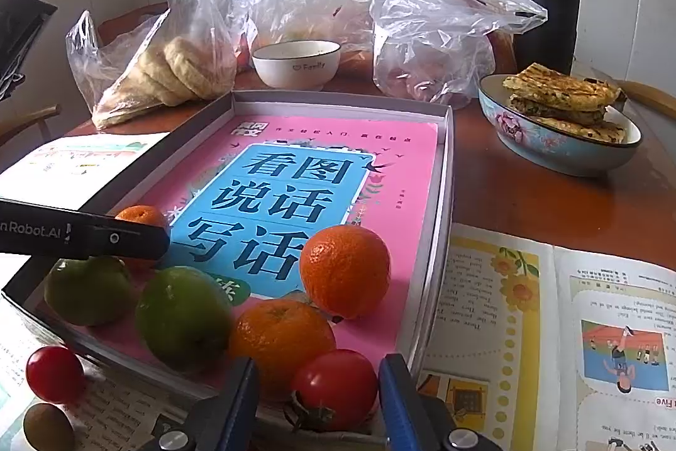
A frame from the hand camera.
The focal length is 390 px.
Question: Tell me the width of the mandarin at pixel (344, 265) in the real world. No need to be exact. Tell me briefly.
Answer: I'd estimate 4 cm.

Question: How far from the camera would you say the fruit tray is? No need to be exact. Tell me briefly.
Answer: Estimated at 30 cm.

